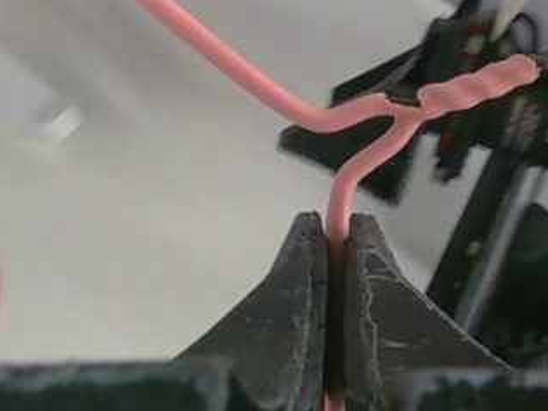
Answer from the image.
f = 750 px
how far away is point (224, 25) from the camera in this shot
I need it in mm. No need to be exact. Digits only.
610
how far away is point (498, 264) from the camera in this shot
I need it in mm. No need to be exact. Digits only.
610
how far away is point (89, 143) from the camera in this shot
I need it in mm. No need to be exact. Digits only.
519
how far away is point (134, 23) from the camera in this shot
I need it in mm. No need to be exact. Digits only.
573
